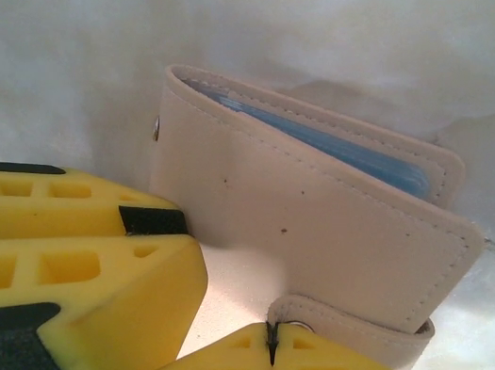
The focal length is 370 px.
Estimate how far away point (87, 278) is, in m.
0.07
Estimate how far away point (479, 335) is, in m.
0.10
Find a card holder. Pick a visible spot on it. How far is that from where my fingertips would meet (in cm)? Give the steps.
Where the fingertips would meet: pixel (274, 344), depth ≈ 9.3 cm
Card holder: pixel (314, 205), depth ≈ 8.2 cm
Ahead = object depth - fingertip depth = 8.2 - 9.3 = -1.1 cm
Right of the fingertips ≈ 0.9 cm
Down from the fingertips ≈ -3.5 cm
Straight-line distance = sqrt(ahead^2 + right^2 + down^2) = sqrt((-1.1)^2 + 0.9^2 + (-3.5)^2) = 3.8 cm
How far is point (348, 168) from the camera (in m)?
0.08
